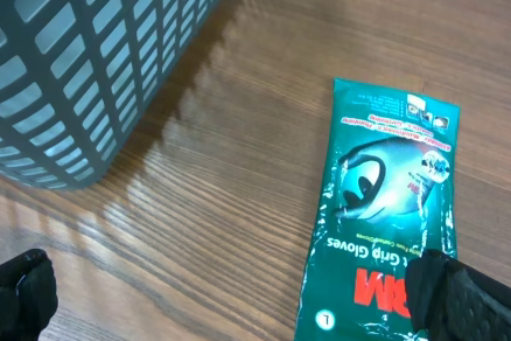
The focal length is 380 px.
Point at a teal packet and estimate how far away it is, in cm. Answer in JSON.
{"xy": [384, 215], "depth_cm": 35.3}
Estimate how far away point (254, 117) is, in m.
0.411
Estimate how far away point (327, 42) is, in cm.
46.4
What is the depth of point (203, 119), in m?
0.406
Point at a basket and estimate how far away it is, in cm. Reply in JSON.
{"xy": [32, 21], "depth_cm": 16.3}
